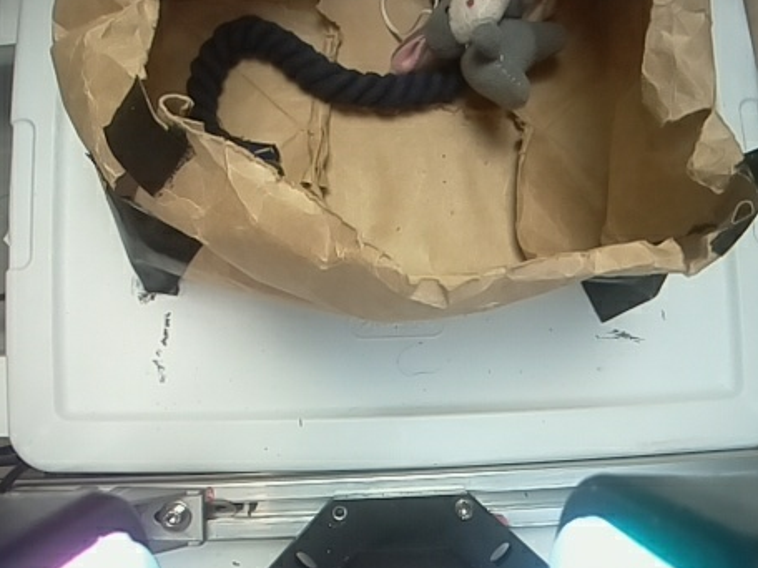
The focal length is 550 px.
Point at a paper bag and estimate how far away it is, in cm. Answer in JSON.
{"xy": [467, 206], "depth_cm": 28.8}
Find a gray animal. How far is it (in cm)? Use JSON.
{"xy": [482, 24], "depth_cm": 24.3}
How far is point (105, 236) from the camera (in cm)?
29.2
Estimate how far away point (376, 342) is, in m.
0.283
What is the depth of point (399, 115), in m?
0.291
